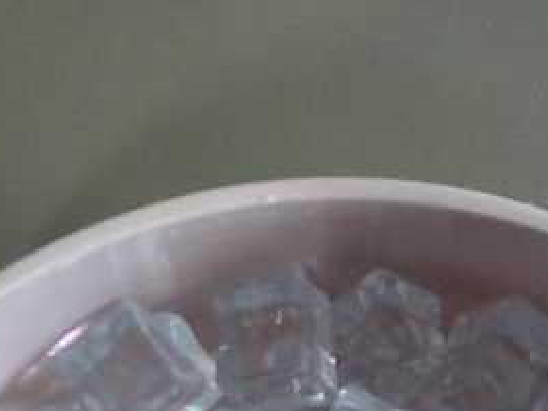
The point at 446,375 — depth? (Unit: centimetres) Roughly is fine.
About 20 centimetres
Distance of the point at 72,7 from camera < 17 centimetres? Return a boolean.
False
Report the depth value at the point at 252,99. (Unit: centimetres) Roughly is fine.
About 25 centimetres
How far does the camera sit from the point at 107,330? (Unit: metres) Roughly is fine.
About 0.19 metres
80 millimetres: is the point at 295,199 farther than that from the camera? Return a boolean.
True
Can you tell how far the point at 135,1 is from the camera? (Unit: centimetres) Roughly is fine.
About 25 centimetres
